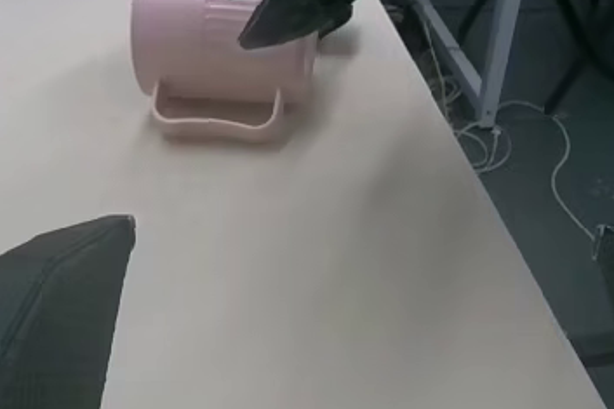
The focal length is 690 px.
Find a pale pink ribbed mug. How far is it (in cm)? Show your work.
Pixel: (186, 26)
Edges: (132, 46), (312, 61)
Size in the image = sqrt((312 - 132)^2 + (61 - 46)^2) = 181 px
Actual size ≈ 10.5 cm
Distance from the camera = focal length * actual size / size in the image = 690 * 10.5 / 181 = 40.0 cm
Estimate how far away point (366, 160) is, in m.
0.394
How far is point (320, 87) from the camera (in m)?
0.452
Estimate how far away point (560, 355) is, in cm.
29.2
